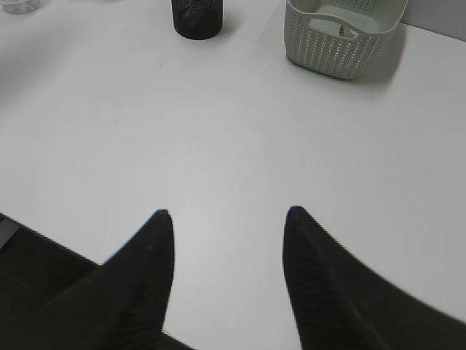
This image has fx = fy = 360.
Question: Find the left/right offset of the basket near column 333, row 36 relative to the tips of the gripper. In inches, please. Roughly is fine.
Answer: 5 inches right

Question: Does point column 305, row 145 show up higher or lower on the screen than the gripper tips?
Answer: higher

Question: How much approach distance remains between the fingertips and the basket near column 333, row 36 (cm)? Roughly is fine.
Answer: 38 centimetres

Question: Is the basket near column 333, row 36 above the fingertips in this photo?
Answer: yes

